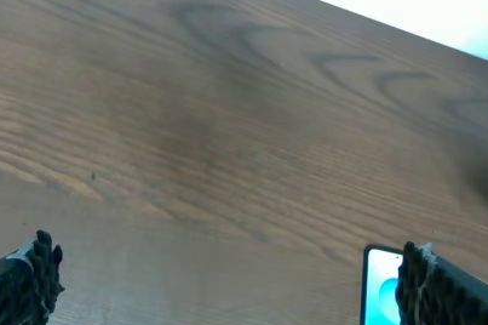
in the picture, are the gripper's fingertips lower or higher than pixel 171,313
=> Higher.
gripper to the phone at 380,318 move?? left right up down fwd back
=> Right: 6.3 inches, then down: 11.4 inches, then forward: 8.5 inches.
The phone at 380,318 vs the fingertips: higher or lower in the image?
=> Lower.
